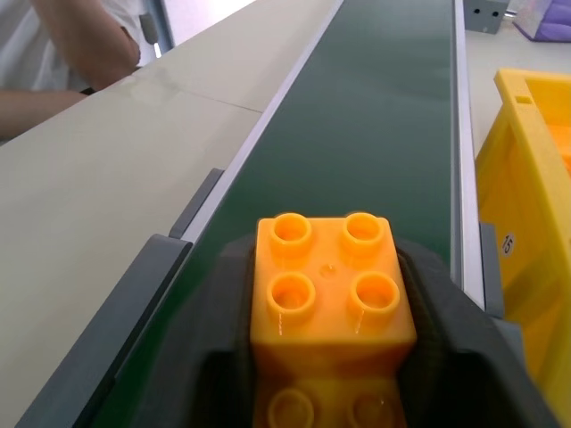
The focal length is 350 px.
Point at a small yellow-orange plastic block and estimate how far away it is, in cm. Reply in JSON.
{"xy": [322, 401], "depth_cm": 7.2}
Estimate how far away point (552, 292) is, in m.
0.104
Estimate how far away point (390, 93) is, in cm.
17.6
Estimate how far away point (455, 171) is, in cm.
13.3
